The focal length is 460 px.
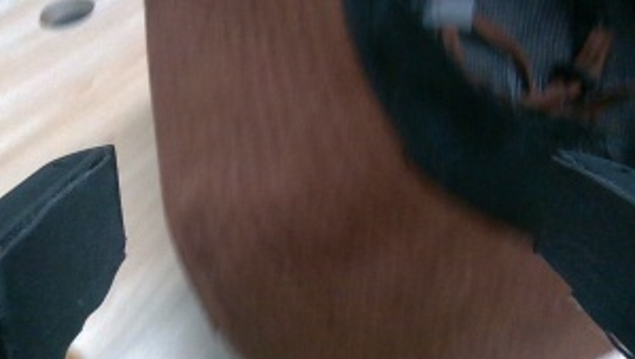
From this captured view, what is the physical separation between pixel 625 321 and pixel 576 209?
0.78 inches

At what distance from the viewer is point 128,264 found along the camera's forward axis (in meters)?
0.253

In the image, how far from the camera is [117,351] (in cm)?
22.5

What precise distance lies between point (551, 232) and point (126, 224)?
23.5 cm

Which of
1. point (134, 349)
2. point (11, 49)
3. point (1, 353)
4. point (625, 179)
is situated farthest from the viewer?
point (11, 49)

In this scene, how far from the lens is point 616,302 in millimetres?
80

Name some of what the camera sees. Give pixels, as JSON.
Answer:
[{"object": "hat", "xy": [283, 162]}]

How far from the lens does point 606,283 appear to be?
3.23 inches

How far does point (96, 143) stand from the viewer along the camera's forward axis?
12.00 inches

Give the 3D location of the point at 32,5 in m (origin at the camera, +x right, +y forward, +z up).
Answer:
(-0.268, 0.407, 0.164)

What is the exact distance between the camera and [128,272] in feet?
0.817

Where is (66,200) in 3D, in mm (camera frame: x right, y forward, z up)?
(-41, 73, -3)

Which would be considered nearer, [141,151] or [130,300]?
[130,300]

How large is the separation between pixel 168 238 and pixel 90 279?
18.7 centimetres

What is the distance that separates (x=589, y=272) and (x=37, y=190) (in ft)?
0.316

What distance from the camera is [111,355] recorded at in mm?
224

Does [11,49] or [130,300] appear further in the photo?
[11,49]

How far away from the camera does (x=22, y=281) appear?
0.062 metres
